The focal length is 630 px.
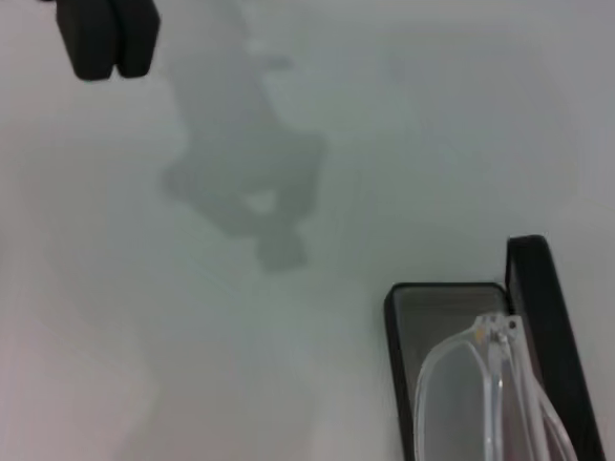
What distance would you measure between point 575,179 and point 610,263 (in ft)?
0.202

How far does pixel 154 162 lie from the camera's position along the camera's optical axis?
370 millimetres

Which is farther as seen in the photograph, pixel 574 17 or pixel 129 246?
pixel 574 17

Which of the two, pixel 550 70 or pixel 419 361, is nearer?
pixel 419 361

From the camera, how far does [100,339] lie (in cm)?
31.7

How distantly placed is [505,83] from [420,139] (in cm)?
8.9

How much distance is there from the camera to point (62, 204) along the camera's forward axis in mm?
348

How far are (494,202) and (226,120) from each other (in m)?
0.176

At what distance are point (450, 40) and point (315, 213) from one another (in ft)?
0.611

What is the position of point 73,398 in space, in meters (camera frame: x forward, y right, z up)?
(0.302, -0.109, -0.079)

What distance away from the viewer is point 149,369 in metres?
0.314

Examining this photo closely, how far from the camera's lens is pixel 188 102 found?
393 millimetres

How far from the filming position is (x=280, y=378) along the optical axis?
1.060 ft

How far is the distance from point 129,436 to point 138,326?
2.10 inches

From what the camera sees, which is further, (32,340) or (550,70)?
(550,70)

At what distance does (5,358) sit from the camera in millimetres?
305

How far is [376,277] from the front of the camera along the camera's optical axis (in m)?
0.360

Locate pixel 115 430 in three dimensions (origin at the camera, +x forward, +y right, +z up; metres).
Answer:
(0.299, -0.089, -0.093)

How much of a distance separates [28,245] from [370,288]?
18.3 centimetres

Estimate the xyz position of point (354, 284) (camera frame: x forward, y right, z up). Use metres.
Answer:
(0.355, 0.026, -0.030)

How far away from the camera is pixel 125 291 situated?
330mm
